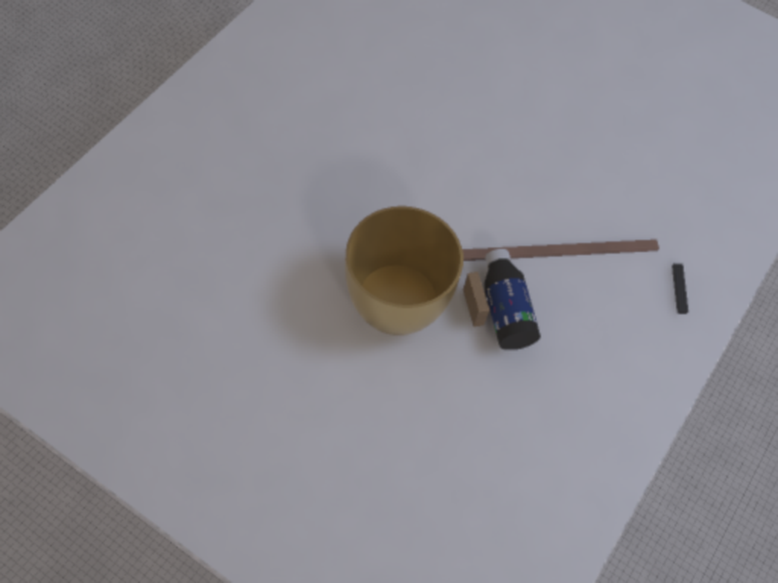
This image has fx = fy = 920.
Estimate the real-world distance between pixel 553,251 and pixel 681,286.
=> Approximately 16.8 cm.
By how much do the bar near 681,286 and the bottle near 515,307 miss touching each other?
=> Approximately 19.3 cm.
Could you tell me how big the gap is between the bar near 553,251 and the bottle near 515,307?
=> Approximately 0.9 cm.
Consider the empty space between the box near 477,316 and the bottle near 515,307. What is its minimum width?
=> Approximately 0.6 cm.
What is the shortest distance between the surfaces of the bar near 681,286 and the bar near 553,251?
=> Approximately 2.7 cm.
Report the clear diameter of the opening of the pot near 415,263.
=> Approximately 12.8 cm.
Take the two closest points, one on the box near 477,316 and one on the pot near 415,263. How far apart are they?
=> Approximately 2.1 cm.
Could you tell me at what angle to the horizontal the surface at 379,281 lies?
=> Approximately 0°.
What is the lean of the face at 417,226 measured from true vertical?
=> Approximately 3°.
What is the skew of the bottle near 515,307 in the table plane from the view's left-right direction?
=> Approximately 80°.
